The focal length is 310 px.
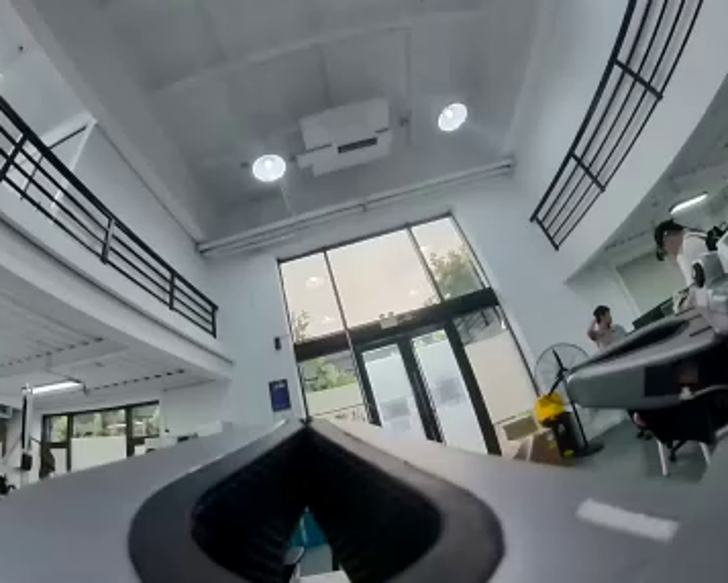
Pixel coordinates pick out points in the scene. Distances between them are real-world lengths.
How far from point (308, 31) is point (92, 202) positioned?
12.409ft

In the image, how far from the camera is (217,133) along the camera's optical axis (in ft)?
14.380

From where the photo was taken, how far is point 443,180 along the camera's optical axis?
5.748m

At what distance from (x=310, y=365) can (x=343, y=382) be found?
0.600 m

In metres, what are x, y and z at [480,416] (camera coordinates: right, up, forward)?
(1.859, -1.967, 4.688)

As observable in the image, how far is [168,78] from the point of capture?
334.2cm

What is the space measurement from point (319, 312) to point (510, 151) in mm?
5258

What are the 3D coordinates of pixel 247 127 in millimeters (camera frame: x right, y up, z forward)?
(-1893, 2786, 4515)

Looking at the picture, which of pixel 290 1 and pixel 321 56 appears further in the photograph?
pixel 321 56

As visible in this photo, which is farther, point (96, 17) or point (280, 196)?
point (280, 196)

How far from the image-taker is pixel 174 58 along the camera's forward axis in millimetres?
3141

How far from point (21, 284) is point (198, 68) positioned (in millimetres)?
3894

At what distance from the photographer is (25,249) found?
1.349 metres

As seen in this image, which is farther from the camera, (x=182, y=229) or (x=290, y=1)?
(x=182, y=229)

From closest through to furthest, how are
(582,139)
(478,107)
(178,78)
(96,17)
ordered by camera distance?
1. (96,17)
2. (178,78)
3. (582,139)
4. (478,107)

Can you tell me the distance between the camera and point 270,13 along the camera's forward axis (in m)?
3.162

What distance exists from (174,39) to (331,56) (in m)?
2.348

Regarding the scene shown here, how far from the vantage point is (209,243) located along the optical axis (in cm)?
519.4

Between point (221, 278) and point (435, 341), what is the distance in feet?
13.303

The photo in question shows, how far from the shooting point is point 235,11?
2.967 meters

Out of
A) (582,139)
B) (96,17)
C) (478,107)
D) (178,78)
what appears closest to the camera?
(96,17)

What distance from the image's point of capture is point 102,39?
2.361 meters

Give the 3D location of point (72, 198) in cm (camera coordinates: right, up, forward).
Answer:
(-273.2, 86.7, 204.9)
